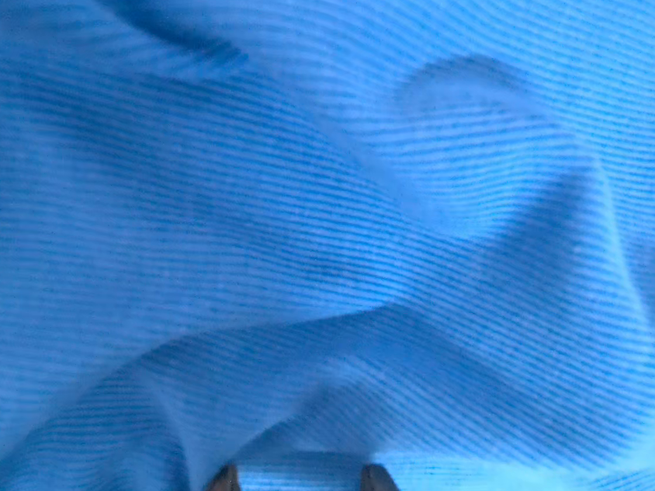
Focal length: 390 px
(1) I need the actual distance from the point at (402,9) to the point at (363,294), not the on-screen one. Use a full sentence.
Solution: The point at (363,294) lies at a distance from the point at (402,9) of about 0.047 m.
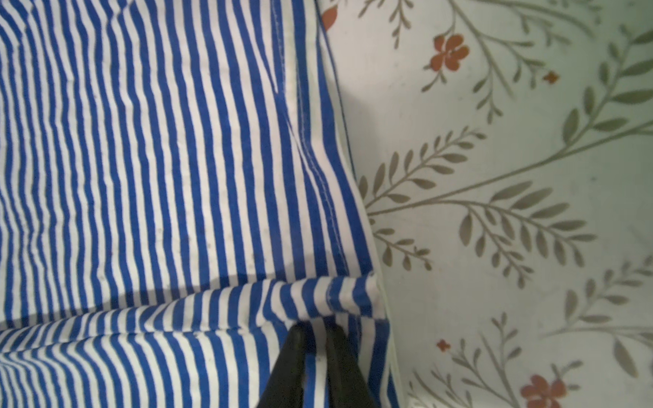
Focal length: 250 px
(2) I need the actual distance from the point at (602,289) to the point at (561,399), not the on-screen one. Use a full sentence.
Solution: The point at (561,399) lies at a distance from the point at (602,289) of about 0.036 m.
